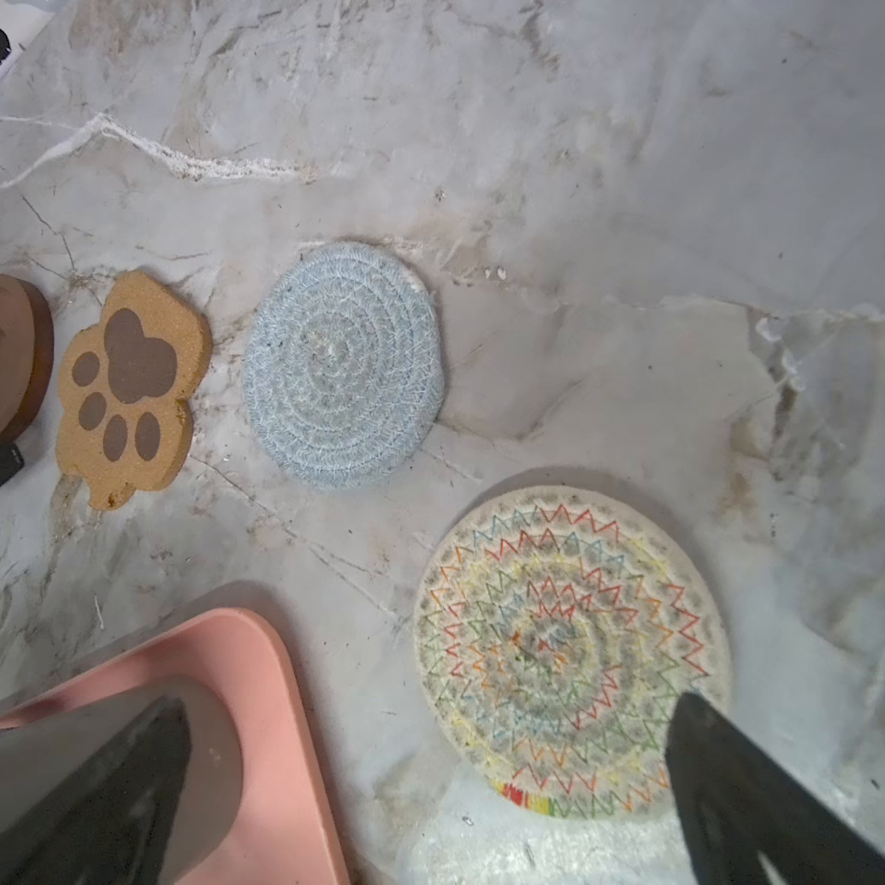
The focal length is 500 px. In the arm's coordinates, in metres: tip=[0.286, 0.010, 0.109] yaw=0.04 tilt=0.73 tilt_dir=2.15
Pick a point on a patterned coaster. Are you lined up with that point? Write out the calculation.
Patterned coaster: at (568, 625)
Spot straight below the gripper: (539, 629)
Error right in the picture ≈ 0.011 m
Error up in the picture ≈ 0.003 m
Picture right, in the arm's axes = (cos(yaw), sin(yaw)) = (cos(0.04), sin(0.04)) = (0.999, 0.040)
Picture up, in the arm's axes = (-sin(yaw), cos(yaw)) = (-0.040, 0.999)
Move = error right * picture right + error up * picture up = 0.011 * (0.999, 0.040) + 0.003 * (-0.040, 0.999) = (0.011, 0.003) m
Target = tip + move = (0.286, 0.010) + (0.011, 0.003) = (0.297, 0.013) m
Distance to move = sqrt(0.011^2 + 0.003^2) = 0.011 m
Lined up (within 0.02 m)? 0.011 < 0.02, so yes
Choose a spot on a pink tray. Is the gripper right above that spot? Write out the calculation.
Pink tray: at (279, 846)
Spot straight below the gripper: (539, 629)
Error right in the picture ≈ -0.115 m
Error up in the picture ≈ -0.094 m
Picture right, in the arm's axes = (cos(yaw), sin(yaw)) = (cos(0.04), sin(0.04)) = (0.999, 0.040)
Picture up, in the arm's axes = (-sin(yaw), cos(yaw)) = (-0.040, 0.999)
Move = error right * picture right + error up * picture up = -0.115 * (0.999, 0.040) + (-0.094) * (-0.040, 0.999) = (-0.111, -0.099) m
Target = tip + move = (0.286, 0.010) + (-0.111, -0.099) = (0.175, -0.089) m
Distance to move = sqrt((-0.111)^2 + (-0.099)^2) = 0.149 m
Lined up (within 0.02 m)? 0.149 >= 0.02, so no
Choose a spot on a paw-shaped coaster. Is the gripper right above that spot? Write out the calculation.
Paw-shaped coaster: at (136, 361)
Spot straight below the gripper: (539, 629)
Error right in the picture ≈ -0.218 m
Error up in the picture ≈ 0.116 m
Picture right, in the arm's axes = (cos(yaw), sin(yaw)) = (cos(0.04), sin(0.04)) = (0.999, 0.040)
Picture up, in the arm's axes = (-sin(yaw), cos(yaw)) = (-0.040, 0.999)
Move = error right * picture right + error up * picture up = -0.218 * (0.999, 0.040) + 0.116 * (-0.040, 0.999) = (-0.222, 0.107) m
Target = tip + move = (0.286, 0.010) + (-0.222, 0.107) = (0.064, 0.117) m
Distance to move = sqrt((-0.222)^2 + 0.107^2) = 0.246 m
Lined up (within 0.02 m)? 0.246 >= 0.02, so no
